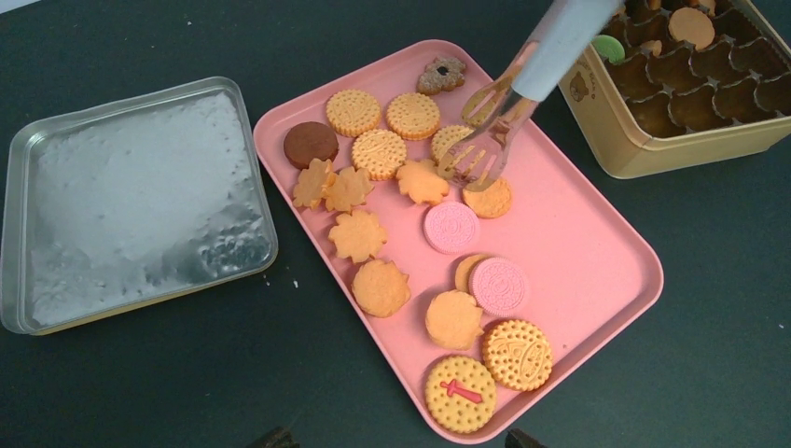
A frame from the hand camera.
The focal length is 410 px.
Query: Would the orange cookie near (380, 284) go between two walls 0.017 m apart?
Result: No
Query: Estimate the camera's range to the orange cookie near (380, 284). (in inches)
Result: About 11.3 in
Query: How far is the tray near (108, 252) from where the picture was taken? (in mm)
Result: About 300 mm
